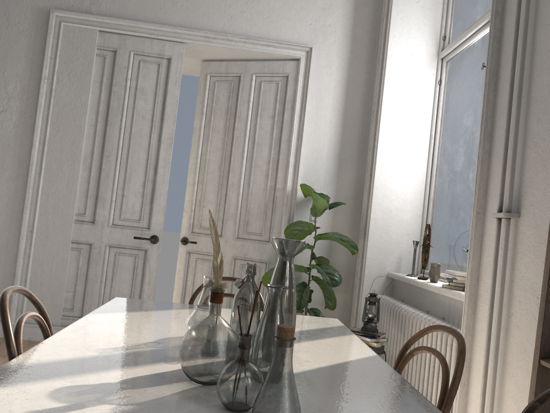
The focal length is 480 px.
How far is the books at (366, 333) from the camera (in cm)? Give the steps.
Edge pixels: (350, 329), (384, 337)
Real span ≈ 22.9 cm
Span in pixels = √((384 − 350)² + (337 − 329)²) = 35 px
Distance from the camera = focal length × real span / span in pixels = 480 × 22.9 / 35 = 314.1 cm
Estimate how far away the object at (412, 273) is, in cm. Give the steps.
Edge pixels: (417, 240), (410, 276)
Real span ≈ 29.9 cm
Span in pixels = √((417 − 410)² + (276 − 240)²) = 37 px
Distance from the camera = focal length × real span / span in pixels = 480 × 29.9 / 37 = 387.9 cm
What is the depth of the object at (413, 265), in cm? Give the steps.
Edge pixels: (417, 240), (410, 276)
Real span ≈ 29.2 cm
Span in pixels = √((417 − 410)² + (276 − 240)²) = 37 px
Distance from the camera = focal length × real span / span in pixels = 480 × 29.2 / 37 = 378.8 cm
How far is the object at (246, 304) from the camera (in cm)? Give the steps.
Edge pixels: (252, 262), (244, 334)
Real span ≈ 21.4 cm
Span in pixels = √((252 − 244)² + (334 − 262)²) = 72 px
Distance from the camera = focal length × real span / span in pixels = 480 × 21.4 / 72 = 142.7 cm
